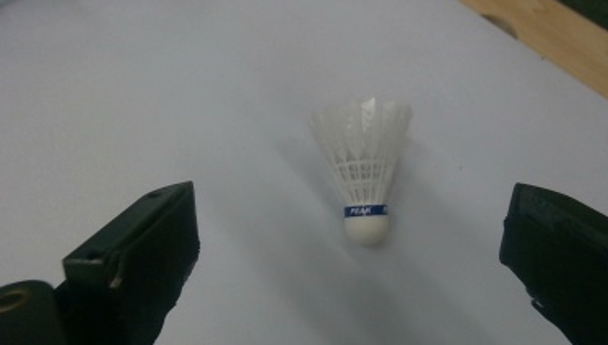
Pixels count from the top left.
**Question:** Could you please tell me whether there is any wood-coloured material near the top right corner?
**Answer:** Yes, there is.

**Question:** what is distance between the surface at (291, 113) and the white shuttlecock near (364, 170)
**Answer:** roughly 8.3 cm

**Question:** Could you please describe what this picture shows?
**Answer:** A white shuttlecock with a blue band lies on a pale surface between two dark gripper fingers, with a strip of light wood in the top right corner.

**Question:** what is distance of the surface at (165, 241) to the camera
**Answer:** roughly 7.4 cm

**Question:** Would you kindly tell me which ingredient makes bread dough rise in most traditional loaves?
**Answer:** Yeast

